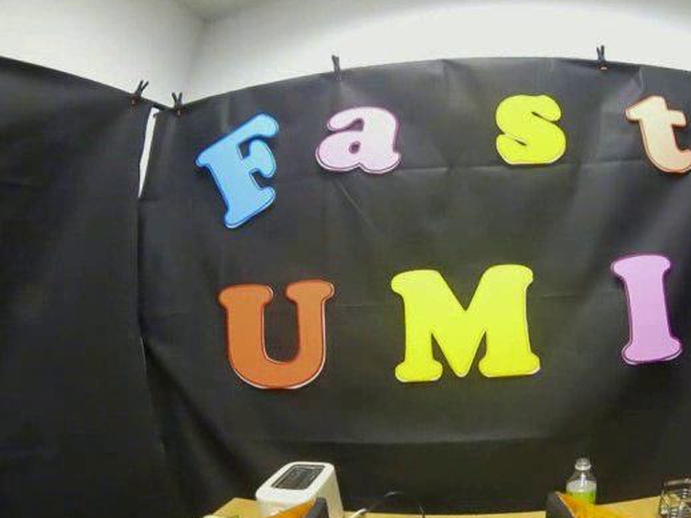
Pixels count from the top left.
Input: Need to know the nearer one: the green bottle at (581, 482) or the white toaster at (301, 489). Return JSON.
Output: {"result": "green bottle"}
Input: What's the camera depth reading for the point at (538, 353)? Report lengths in mm. Return JSON.
Output: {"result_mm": 876}
Input: How far away does the point at (629, 433) sit from the point where this was shot? Report lengths in mm. Return JSON.
Output: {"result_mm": 748}
